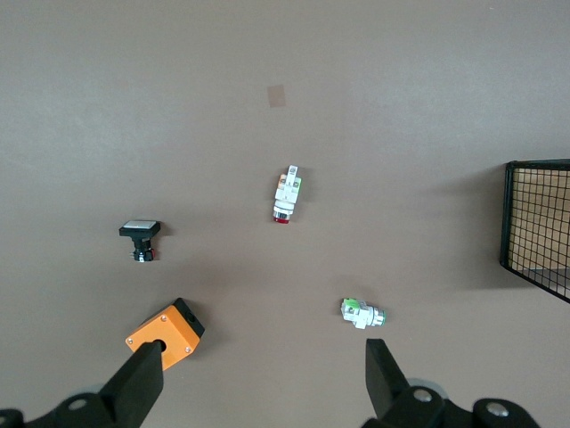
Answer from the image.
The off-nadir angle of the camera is 10°.
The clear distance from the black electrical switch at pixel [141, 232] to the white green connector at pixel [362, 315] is 11.6 inches.
